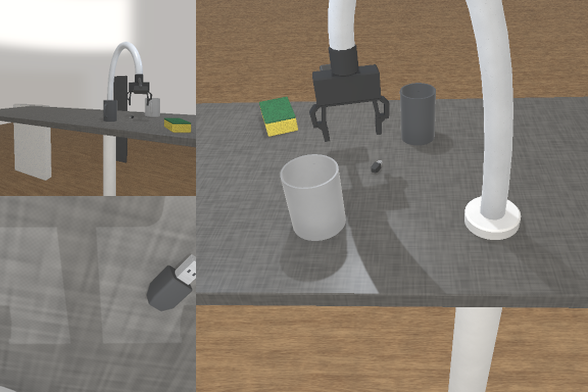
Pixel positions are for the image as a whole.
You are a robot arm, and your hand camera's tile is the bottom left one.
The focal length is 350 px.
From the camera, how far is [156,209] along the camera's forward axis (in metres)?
0.159

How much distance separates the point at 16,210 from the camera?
15.5cm

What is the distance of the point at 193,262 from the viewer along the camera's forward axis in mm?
165

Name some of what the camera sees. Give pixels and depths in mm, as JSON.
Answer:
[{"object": "plug", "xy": [173, 284], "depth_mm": 169}]

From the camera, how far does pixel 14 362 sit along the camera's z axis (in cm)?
21.7

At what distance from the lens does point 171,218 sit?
162 millimetres

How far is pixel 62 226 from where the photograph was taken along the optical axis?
0.161 m
